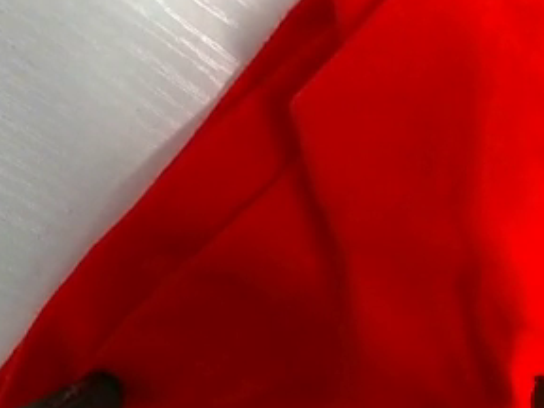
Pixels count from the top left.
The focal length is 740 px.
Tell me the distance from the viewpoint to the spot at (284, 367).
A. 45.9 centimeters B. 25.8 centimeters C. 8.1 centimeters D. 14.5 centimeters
D
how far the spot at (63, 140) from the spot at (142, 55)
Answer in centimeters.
1.9 centimeters
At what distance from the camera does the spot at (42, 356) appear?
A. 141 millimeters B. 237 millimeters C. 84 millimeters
A
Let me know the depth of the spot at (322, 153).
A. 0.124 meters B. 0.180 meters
A
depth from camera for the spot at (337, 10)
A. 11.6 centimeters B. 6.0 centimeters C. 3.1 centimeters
A
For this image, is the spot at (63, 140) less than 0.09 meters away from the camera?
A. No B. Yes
A
